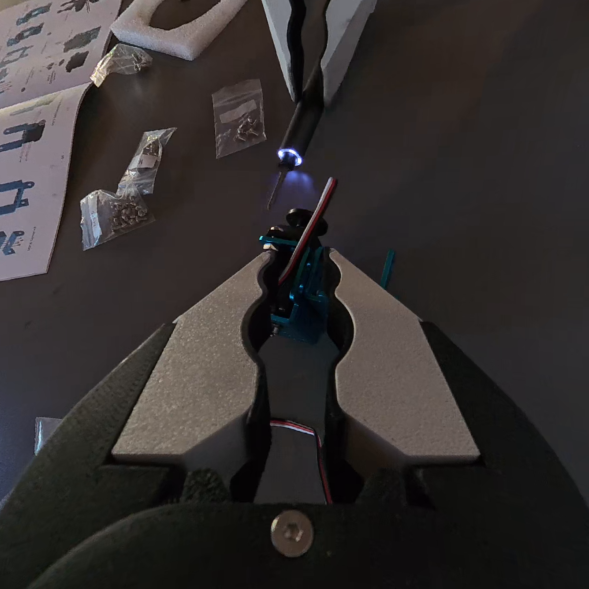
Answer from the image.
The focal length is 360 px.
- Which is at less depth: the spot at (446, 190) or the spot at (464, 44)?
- The spot at (446, 190)
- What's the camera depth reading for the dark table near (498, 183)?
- 19.1 cm
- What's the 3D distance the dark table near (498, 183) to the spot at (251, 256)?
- 14.7 cm
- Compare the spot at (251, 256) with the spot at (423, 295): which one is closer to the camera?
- The spot at (423, 295)
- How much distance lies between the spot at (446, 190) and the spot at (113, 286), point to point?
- 22.1 cm
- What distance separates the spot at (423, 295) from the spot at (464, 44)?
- 18.2 cm
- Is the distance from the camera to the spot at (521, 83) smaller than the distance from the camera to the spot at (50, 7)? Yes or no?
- Yes
